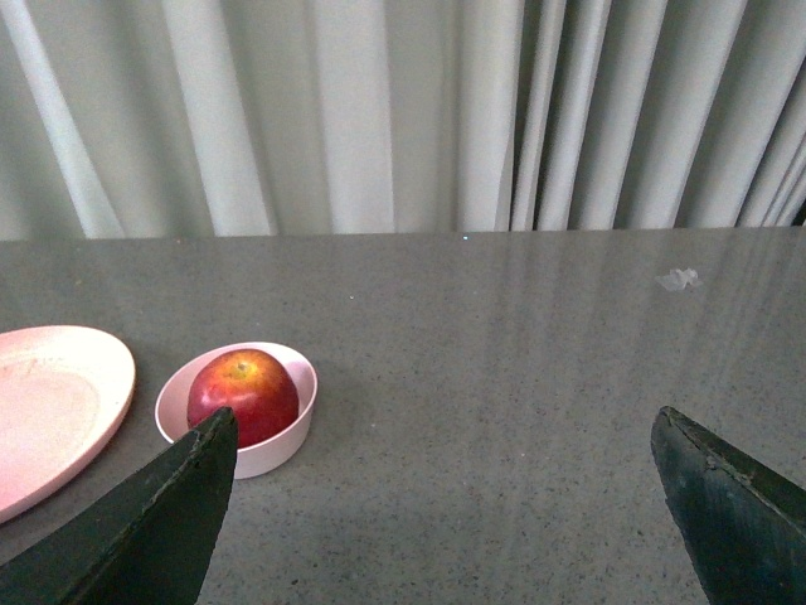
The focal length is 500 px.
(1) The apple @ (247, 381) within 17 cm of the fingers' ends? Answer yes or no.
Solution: no
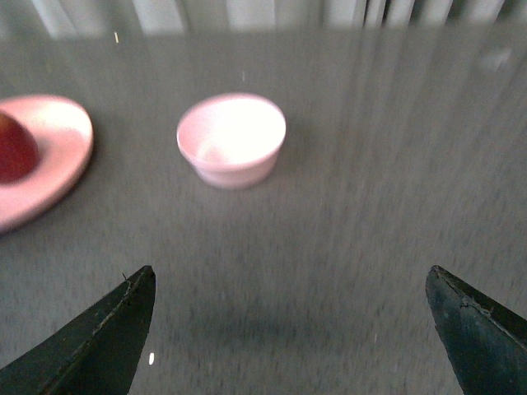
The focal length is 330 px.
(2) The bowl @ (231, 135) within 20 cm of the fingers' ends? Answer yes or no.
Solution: no
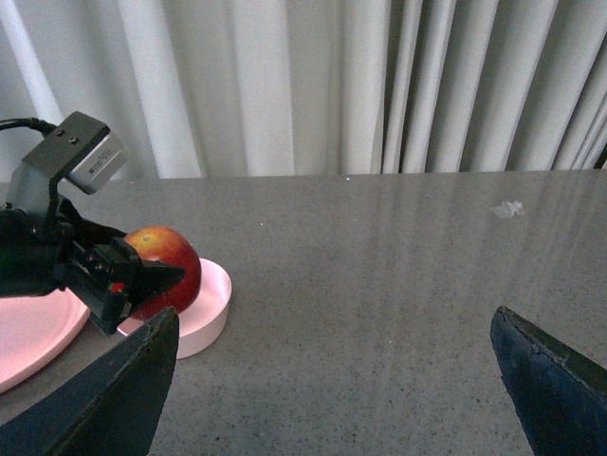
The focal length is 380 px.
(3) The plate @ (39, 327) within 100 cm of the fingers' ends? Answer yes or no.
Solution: yes
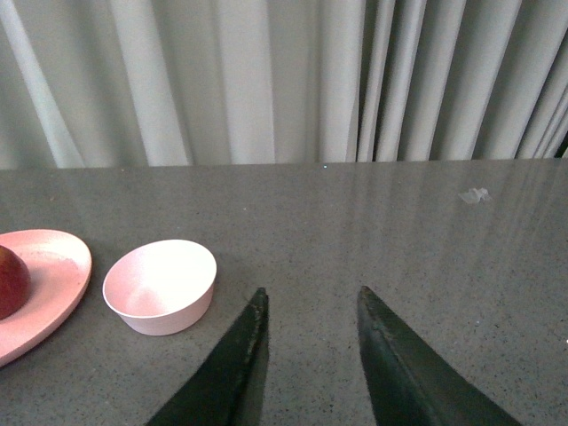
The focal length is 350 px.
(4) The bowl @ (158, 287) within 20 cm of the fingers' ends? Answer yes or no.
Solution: no
